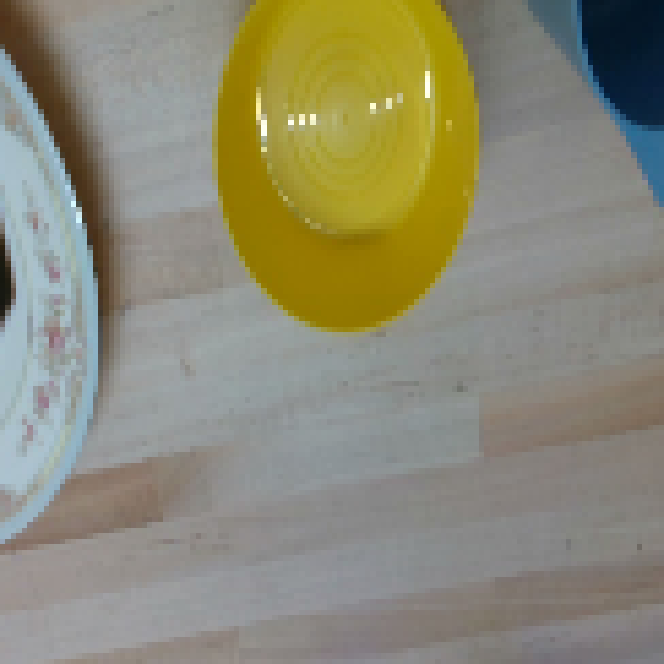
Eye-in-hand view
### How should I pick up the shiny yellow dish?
Grip it gently by the rim and keep it level, since its glossy surface could be slippery.

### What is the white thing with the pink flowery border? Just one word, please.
Plate

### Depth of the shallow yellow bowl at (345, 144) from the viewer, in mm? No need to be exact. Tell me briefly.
Looks like 329 mm.

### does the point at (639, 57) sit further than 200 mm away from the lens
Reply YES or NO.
YES

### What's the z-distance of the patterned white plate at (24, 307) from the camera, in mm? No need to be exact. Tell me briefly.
About 361 mm.

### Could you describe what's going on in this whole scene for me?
A few pieces of tableware sit on a pale wooden surface. A glossy yellow dish is near the top, with part of a white floral piece at the left edge. Something blue with a dark inside peeks in at the top right corner.

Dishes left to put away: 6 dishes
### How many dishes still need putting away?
There are 6 dishes left to put away.

